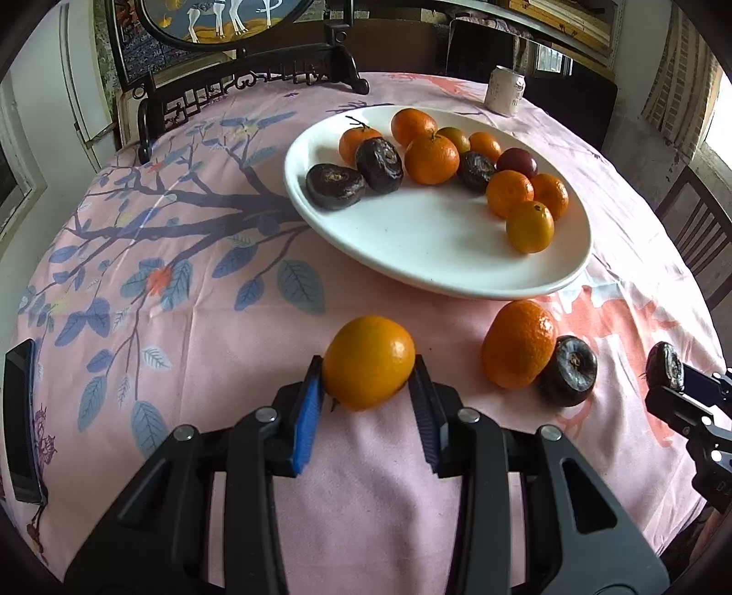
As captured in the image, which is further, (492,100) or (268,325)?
(492,100)

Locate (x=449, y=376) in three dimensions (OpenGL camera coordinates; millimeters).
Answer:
(43, -45, -137)

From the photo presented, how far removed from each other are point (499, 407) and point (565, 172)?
1.069 feet

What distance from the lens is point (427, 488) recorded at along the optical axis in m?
0.105

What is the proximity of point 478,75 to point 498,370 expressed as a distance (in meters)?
1.222

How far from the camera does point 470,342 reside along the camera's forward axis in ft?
0.485

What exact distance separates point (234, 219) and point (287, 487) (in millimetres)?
188

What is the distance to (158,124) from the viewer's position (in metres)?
0.303

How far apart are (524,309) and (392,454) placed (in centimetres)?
9.2

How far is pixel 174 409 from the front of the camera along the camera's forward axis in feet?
0.383

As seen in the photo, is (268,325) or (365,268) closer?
(268,325)

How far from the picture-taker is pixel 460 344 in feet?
0.483

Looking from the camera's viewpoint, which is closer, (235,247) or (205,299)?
(205,299)

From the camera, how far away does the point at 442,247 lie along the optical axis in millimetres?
180

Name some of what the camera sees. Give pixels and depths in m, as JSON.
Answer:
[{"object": "orange", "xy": [368, 362], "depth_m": 0.099}]

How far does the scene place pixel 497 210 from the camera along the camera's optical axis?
0.193 meters

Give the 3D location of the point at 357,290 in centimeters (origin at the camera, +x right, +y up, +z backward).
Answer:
(-0.5, 0.0, -16.6)

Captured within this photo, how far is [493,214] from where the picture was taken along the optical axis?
0.203 m
